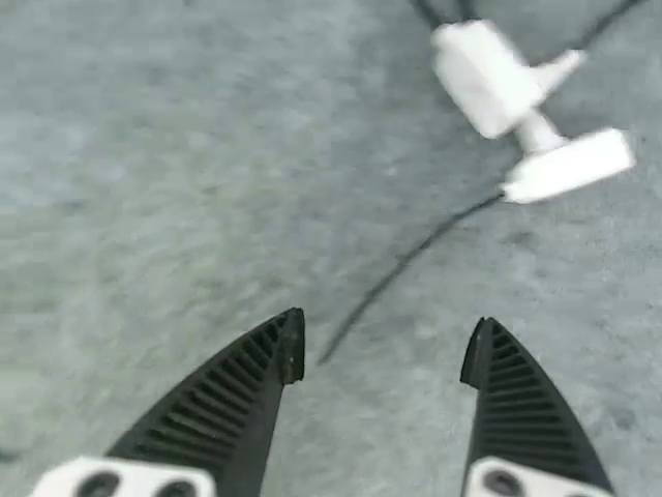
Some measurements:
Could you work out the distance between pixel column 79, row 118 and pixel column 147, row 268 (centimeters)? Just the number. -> 8.3
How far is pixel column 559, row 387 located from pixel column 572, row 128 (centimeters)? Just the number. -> 14.7
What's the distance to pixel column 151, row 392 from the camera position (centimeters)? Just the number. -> 24.6
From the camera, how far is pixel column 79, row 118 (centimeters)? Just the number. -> 23.7
